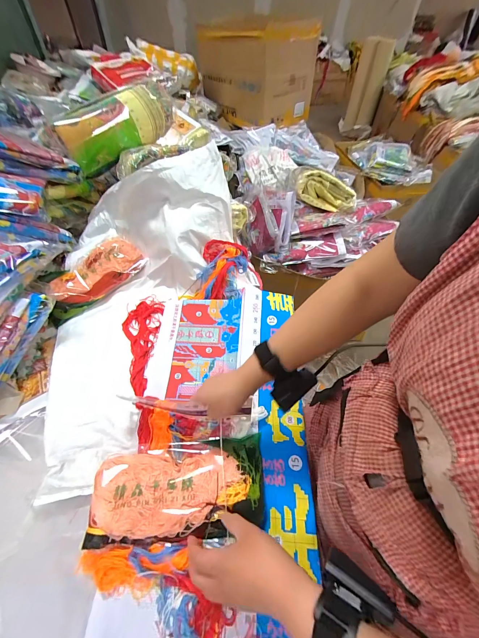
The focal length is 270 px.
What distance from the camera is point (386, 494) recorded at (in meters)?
0.256

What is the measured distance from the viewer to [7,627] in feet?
1.150

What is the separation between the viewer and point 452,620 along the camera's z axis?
0.743 ft

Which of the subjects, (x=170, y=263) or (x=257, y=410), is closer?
(x=257, y=410)

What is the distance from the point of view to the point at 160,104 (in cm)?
76.4

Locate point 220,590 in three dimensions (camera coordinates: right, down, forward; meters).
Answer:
(-0.020, 0.298, 0.299)

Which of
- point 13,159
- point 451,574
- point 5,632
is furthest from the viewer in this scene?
point 13,159

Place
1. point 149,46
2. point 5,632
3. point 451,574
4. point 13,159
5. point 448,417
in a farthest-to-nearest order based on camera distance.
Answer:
1. point 149,46
2. point 13,159
3. point 5,632
4. point 451,574
5. point 448,417

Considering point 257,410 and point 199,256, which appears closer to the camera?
point 257,410

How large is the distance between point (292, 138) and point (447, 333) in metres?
1.990

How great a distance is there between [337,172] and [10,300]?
6.015 ft

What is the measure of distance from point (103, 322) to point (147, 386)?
20.8 centimetres

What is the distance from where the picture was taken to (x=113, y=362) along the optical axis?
589mm

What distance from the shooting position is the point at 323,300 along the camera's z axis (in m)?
0.356

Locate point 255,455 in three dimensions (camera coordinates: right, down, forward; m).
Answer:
(0.027, 0.232, 0.462)

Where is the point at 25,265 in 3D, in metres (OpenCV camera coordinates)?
(-0.438, -0.110, 0.557)

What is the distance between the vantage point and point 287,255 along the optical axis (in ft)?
3.611

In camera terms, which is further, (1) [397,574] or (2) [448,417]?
(1) [397,574]

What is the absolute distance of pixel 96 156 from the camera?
0.734m

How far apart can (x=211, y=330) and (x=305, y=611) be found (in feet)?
1.576

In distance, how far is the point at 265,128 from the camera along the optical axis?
1684 millimetres

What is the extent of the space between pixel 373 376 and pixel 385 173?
171.1cm

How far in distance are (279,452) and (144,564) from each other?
9.93 inches
